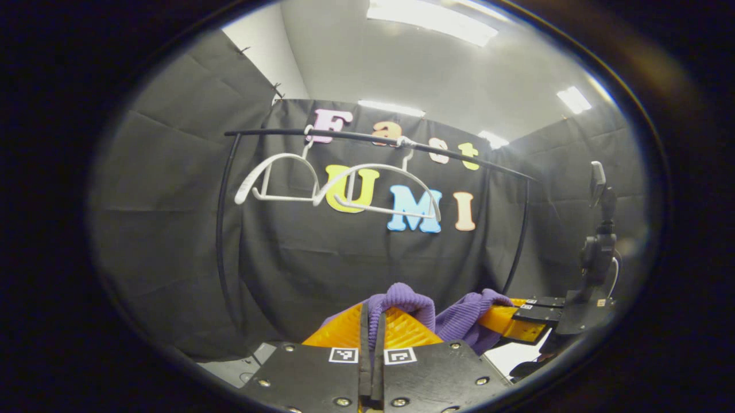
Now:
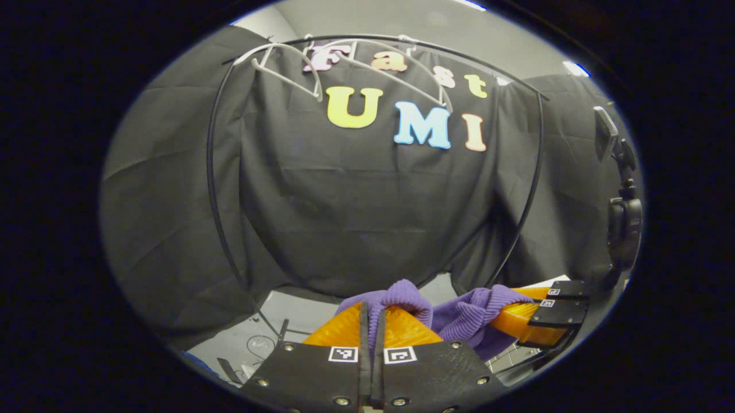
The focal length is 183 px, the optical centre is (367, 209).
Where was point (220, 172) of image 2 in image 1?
[225, 235]
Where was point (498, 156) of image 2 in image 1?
[486, 232]
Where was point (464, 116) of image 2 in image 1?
[455, 195]
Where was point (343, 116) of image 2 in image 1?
[340, 199]
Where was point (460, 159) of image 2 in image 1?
[449, 241]
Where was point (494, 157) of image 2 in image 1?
[483, 233]
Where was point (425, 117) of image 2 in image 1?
[417, 201]
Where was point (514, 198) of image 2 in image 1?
[500, 271]
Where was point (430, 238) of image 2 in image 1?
hidden
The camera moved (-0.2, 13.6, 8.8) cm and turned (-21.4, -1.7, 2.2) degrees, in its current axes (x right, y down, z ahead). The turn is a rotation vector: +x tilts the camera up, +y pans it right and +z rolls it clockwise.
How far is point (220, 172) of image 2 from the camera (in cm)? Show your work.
Match in image 1: (225, 235)
Lens distortion: too large to triangulate
Depth by eye ≈ 74.4 cm
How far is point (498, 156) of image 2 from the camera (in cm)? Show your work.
Match in image 1: (486, 232)
Lens distortion: too large to triangulate
Depth by eye ≈ 89.8 cm
